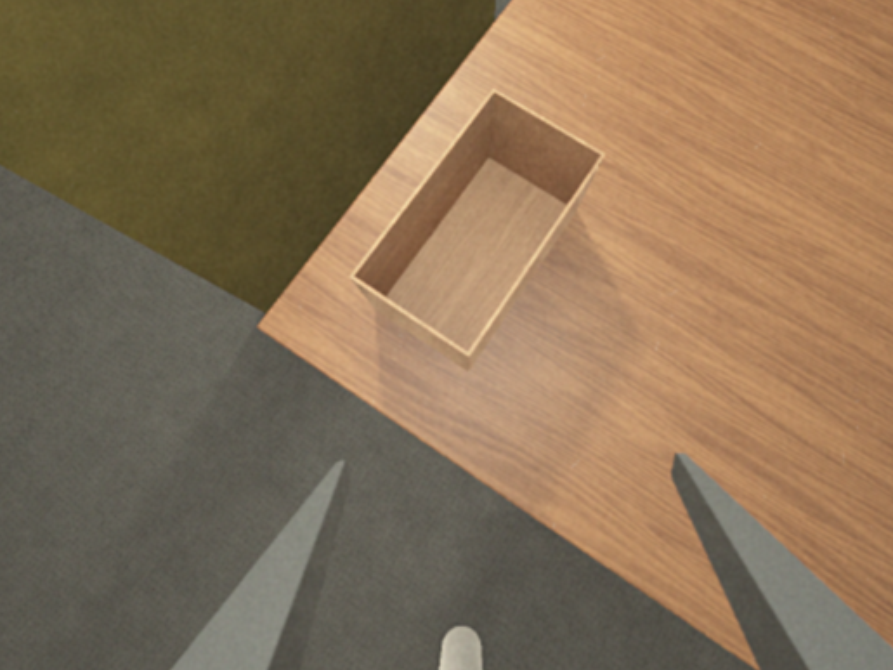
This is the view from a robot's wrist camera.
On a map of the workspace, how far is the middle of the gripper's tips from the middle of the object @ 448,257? 205 millimeters
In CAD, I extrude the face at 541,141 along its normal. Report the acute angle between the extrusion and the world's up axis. 90°
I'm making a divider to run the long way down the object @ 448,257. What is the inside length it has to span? 231 millimeters
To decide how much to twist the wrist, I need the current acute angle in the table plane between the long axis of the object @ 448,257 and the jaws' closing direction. 55°
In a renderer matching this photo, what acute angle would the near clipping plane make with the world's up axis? 79°
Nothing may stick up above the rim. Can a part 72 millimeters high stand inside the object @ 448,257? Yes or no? yes
